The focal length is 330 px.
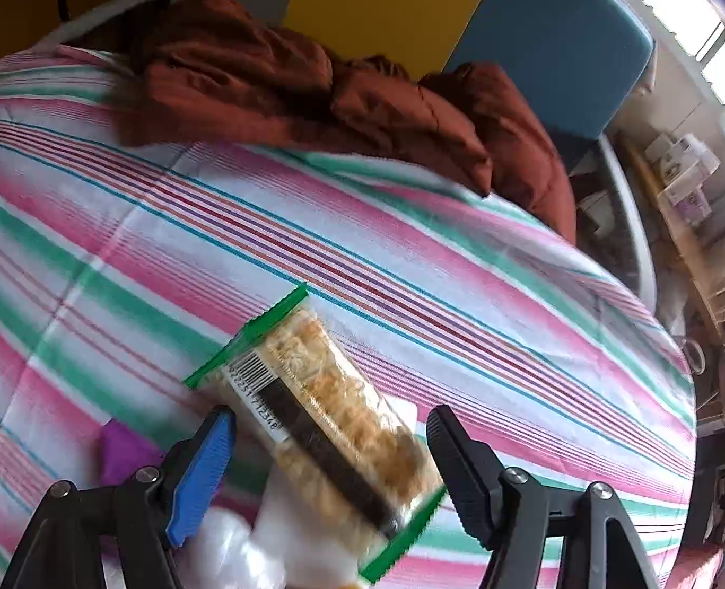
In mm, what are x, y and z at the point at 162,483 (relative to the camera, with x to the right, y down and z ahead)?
(-52, 49, 63)

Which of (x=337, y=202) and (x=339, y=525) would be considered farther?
(x=337, y=202)

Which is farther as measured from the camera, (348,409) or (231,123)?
(231,123)

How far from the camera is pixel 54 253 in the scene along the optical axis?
0.122 meters

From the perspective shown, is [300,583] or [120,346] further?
[120,346]

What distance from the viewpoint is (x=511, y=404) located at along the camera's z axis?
0.177 metres

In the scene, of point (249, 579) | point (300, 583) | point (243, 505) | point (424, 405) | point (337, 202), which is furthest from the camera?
point (337, 202)

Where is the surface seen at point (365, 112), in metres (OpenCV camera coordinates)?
(0.004, -0.113, 0.180)

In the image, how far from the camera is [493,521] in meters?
0.060

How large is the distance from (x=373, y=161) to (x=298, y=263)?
86 mm

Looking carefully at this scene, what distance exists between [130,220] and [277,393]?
13.4 centimetres

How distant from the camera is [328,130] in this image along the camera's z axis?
190mm

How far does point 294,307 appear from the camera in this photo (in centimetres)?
12.6

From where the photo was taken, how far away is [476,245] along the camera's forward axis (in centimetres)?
21.6

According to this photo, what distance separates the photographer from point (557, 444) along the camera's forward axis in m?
0.177

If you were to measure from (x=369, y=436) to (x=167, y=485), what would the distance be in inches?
2.80

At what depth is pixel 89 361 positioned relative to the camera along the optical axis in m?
0.112

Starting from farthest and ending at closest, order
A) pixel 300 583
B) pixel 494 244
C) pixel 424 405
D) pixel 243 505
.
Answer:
pixel 494 244
pixel 424 405
pixel 243 505
pixel 300 583

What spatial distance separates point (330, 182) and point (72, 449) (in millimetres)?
210

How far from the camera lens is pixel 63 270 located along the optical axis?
0.122m

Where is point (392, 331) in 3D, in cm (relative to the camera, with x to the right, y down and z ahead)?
(1.6, 1.9, 17.1)

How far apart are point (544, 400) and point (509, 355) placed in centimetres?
4.4
